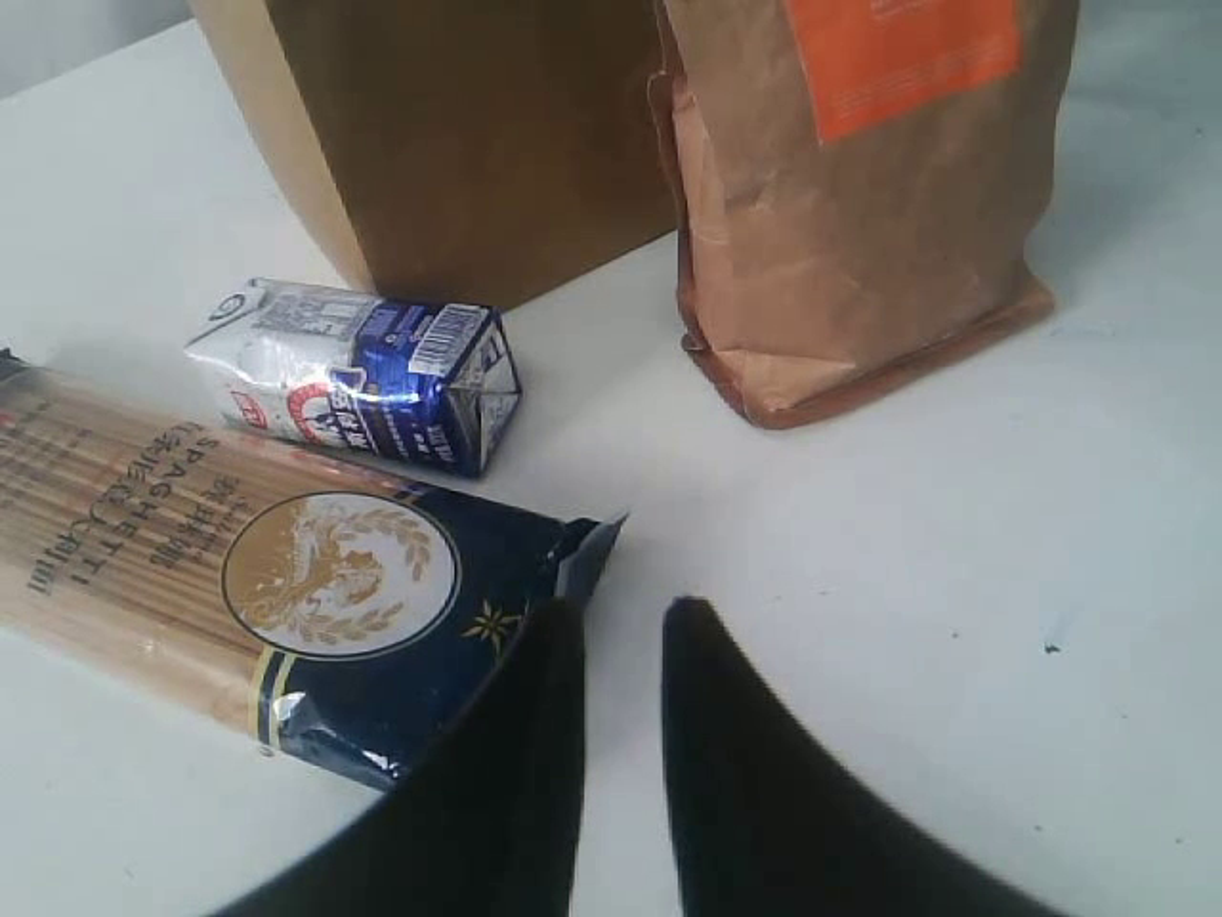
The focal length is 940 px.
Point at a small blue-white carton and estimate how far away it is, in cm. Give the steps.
Location: (365, 373)
Edges: (198, 334), (518, 401)
Apparent size = sqrt((518 - 198)^2 + (401 - 334)^2) = 327 px
Physical size ≈ 10.9 cm
Distance = focal length * physical size / apparent size = 940 * 10.9 / 327 = 31.3 cm
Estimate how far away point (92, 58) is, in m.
0.70
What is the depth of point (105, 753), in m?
0.26
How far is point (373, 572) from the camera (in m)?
0.26
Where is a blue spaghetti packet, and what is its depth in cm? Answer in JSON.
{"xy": [231, 575], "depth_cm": 26.7}
